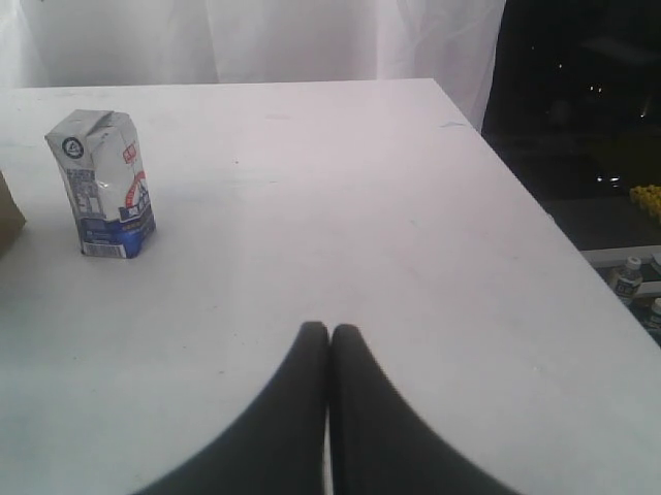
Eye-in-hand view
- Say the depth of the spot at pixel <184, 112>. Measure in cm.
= 63.4
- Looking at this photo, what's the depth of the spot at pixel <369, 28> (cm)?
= 76.9
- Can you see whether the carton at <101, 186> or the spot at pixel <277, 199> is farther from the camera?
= spot at pixel <277, 199>
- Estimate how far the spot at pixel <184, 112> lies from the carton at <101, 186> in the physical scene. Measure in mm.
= 296
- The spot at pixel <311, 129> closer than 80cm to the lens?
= Yep
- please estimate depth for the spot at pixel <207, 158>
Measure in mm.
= 533
